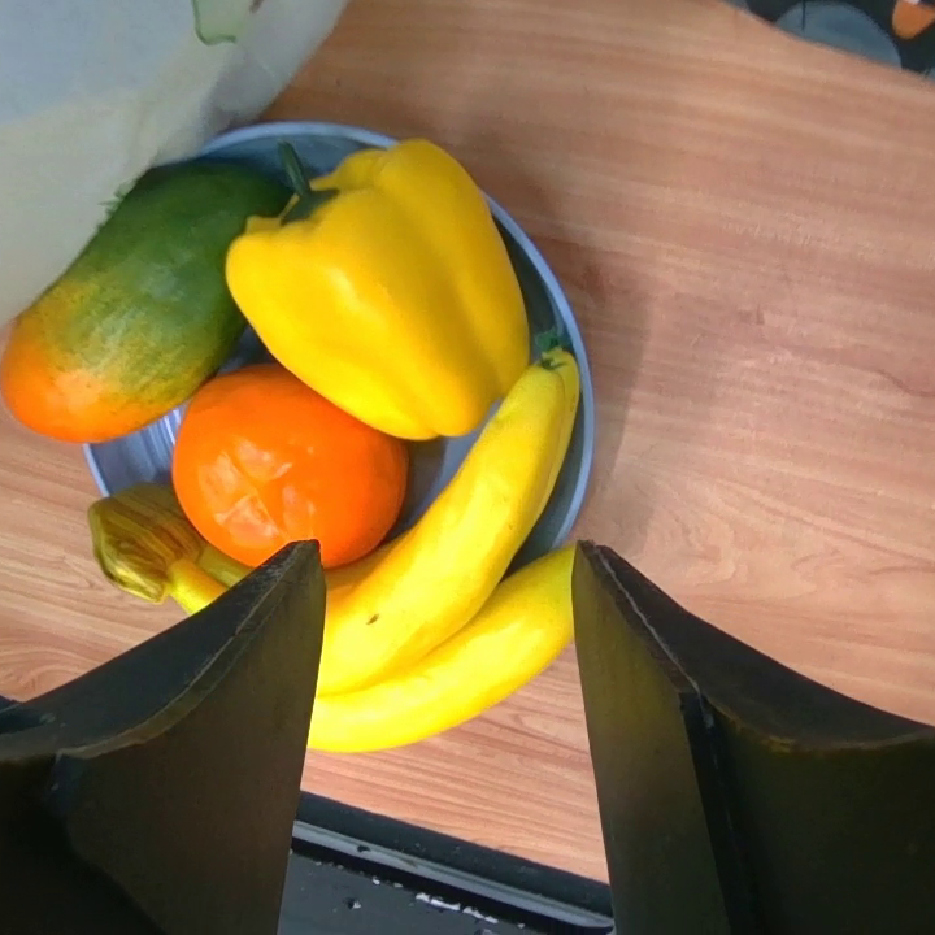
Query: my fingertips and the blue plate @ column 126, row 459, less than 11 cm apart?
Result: No
